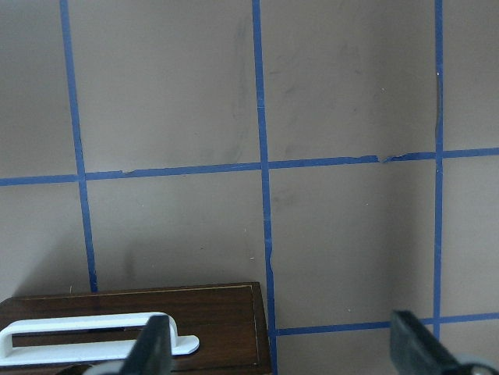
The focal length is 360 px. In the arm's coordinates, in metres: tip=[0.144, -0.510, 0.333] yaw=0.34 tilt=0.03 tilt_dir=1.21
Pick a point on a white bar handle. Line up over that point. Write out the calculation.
White bar handle: at (106, 351)
Where the gripper would land: (256, 212)
Gap right in the picture ≈ -0.147 m
Gap up in the picture ≈ -0.105 m
Picture right, in the arm's axes = (cos(yaw), sin(yaw)) = (cos(0.34), sin(0.34)) = (0.943, 0.333)
Picture up, in the arm's axes = (-sin(yaw), cos(yaw)) = (-0.333, 0.943)
Move = gap right × picture right + gap up × picture up = -0.147 × (0.943, 0.333) + (-0.105) × (-0.333, 0.943) = (-0.104, -0.148) m
Target = tip + move = (0.144, -0.510) + (-0.104, -0.148) = (0.040, -0.658) m
Distance to move = √((-0.104)² + (-0.148)²) = 0.181 m
Lined up before moving (within 0.02 m)? 0.181 ≥ 0.02, so no
